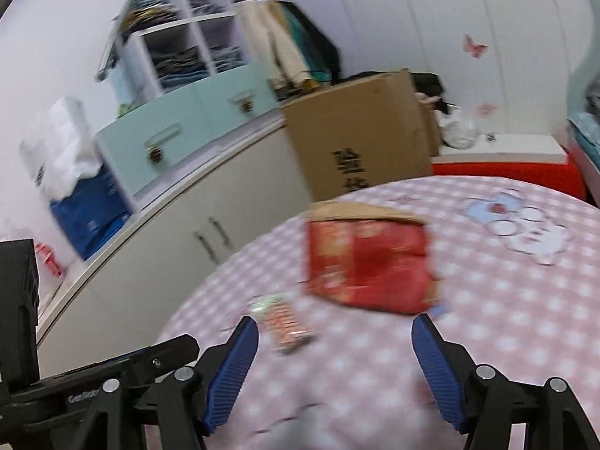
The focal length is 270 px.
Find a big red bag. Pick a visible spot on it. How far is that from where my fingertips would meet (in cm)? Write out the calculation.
Where the fingertips would meet: at (337, 323), depth ≈ 12.9 cm
Big red bag: at (369, 254), depth ≈ 21.3 cm
Ahead = object depth − fingertip depth = 21.3 − 12.9 = 8.4 cm
Right of the fingertips ≈ 2.5 cm
Down from the fingertips ≈ -3.2 cm
Straight-line distance = √(ahead² + right² + down²) = √(8.4² + 2.5² + (-3.2)²) = 9.3 cm
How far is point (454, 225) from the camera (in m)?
0.262
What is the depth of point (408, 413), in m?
0.139
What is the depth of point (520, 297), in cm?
17.0
